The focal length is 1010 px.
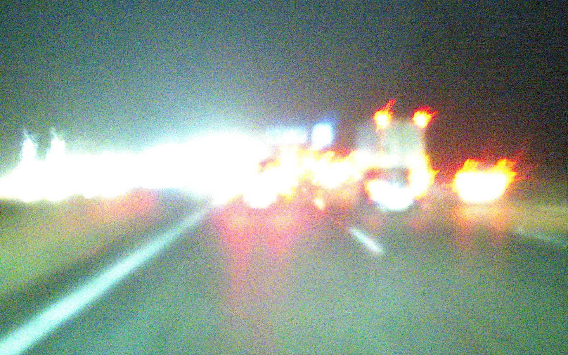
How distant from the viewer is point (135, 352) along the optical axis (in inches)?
320

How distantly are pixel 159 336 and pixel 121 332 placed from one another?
0.52 metres

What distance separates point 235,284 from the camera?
41.8ft

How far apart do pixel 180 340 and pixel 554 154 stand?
112 feet

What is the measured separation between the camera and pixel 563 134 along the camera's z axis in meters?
40.6

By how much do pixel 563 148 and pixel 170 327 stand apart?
1321 inches

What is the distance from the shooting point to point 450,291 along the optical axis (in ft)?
39.1

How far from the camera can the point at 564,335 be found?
8915 millimetres

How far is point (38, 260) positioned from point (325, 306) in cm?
445

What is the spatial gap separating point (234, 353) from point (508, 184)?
2805 centimetres

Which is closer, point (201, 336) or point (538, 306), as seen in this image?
point (201, 336)

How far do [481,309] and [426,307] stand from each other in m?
0.59

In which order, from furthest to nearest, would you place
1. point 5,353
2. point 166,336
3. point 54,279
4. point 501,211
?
point 501,211
point 54,279
point 166,336
point 5,353

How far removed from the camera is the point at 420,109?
5674cm

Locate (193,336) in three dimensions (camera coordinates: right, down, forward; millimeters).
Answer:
(-782, 1415, 8890)

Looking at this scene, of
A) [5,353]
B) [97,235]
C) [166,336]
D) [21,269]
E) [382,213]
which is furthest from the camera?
[382,213]

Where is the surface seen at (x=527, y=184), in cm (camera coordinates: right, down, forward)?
(851, 37, 3511)

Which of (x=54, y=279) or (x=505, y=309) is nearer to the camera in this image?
(x=505, y=309)

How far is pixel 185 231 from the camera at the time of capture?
71.8 ft

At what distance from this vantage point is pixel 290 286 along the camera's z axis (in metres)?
12.5

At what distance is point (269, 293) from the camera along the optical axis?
12.0 metres

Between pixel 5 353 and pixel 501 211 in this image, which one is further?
pixel 501 211

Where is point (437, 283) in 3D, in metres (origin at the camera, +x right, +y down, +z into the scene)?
(1.90, 1.34, 12.41)
